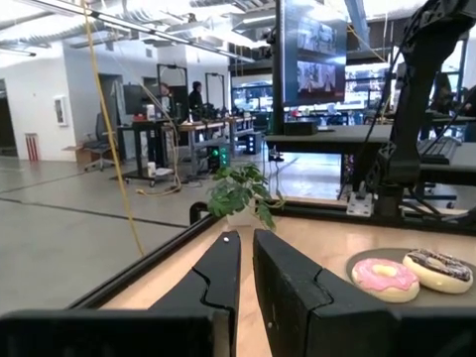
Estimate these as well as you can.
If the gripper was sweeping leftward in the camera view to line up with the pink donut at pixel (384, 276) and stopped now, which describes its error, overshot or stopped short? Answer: overshot
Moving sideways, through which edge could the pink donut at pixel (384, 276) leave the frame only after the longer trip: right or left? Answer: left
